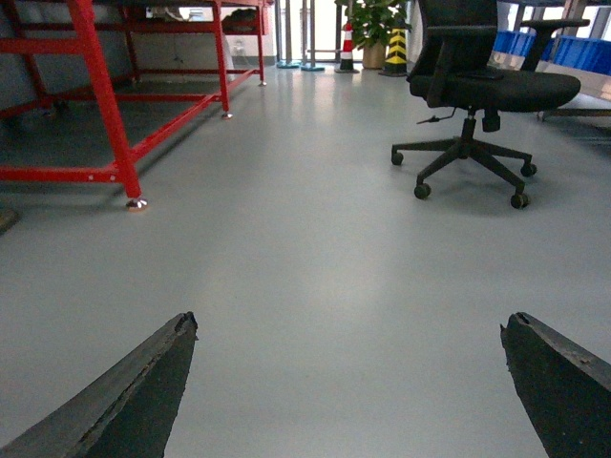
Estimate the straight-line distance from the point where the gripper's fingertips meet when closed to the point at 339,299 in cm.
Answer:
91.2

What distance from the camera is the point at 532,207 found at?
1474 millimetres

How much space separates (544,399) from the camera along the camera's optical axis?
0.08m

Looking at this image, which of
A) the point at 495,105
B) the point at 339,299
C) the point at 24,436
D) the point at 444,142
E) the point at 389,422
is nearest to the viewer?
the point at 24,436

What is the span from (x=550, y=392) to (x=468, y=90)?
143.4 centimetres

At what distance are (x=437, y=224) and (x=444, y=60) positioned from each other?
57.2cm

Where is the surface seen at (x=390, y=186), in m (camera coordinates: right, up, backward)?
(0.339, 0.214, -1.632)

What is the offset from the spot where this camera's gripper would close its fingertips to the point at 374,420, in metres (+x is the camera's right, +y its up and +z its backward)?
(0.108, -0.318, -0.603)

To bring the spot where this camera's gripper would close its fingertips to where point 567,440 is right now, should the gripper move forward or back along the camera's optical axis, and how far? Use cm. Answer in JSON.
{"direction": "back", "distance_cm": 2.3}

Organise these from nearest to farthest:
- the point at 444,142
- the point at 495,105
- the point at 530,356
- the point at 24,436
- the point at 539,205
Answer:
the point at 24,436 < the point at 530,356 < the point at 495,105 < the point at 539,205 < the point at 444,142

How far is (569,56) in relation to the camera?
84.41 inches

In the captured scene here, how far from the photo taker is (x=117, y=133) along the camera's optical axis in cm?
128.4

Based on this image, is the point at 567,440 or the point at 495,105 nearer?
the point at 567,440

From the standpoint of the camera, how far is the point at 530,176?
175.3 cm

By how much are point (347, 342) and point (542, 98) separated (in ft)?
3.54

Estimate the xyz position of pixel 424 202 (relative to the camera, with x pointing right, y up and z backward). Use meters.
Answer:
(0.443, 0.133, -1.501)

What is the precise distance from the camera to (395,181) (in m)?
1.69

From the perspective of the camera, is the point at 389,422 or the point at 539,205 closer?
the point at 389,422

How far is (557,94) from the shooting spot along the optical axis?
4.298 ft

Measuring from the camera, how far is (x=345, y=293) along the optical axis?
101.9 cm

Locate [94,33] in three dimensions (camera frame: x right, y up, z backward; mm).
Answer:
(-647, 605, -1131)

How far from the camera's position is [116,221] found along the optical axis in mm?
1352

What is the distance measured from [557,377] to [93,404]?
92 millimetres

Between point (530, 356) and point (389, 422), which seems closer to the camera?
point (530, 356)

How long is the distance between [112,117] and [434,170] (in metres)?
1.20

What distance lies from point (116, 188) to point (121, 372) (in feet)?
5.69

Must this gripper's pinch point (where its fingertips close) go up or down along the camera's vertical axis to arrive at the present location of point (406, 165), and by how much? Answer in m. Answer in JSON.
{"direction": "up", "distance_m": 0.369}
